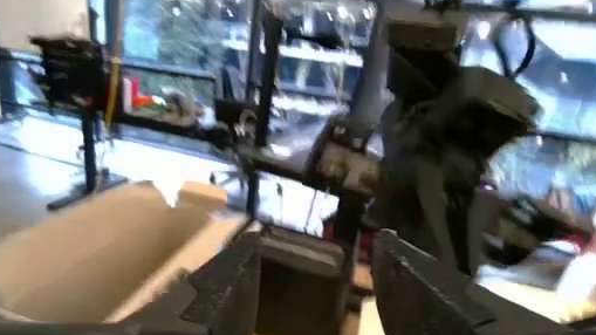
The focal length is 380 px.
From the surface at <138, 137> to the surface at <518, 202> it is 3.75 m.
distance from the surface at <128, 118> to the surface at <22, 7> is roughly 2.31 m
The real-world distance between the surface at <161, 97> and the surface at <102, 59> is approximately 0.50 m.
The z-distance from the camera to the surface at <518, 202> is 0.28 m.
Between the surface at <128, 118> and the surface at <138, 137>, the one that lies farther from the camera is the surface at <138, 137>.
Measured from the camera, the surface at <148, 80> is 3.51 m away.
